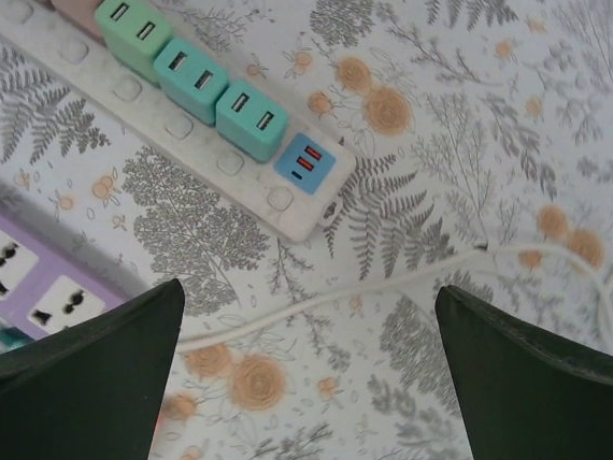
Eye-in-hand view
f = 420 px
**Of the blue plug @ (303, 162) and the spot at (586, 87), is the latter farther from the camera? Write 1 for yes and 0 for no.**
1

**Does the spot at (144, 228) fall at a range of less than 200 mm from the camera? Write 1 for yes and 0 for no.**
0

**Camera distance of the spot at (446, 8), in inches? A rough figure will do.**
15 in.

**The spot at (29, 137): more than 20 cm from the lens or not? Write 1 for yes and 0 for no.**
1

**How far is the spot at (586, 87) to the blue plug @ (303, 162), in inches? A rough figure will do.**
11 in.

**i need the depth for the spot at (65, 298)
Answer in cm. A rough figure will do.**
26 cm.

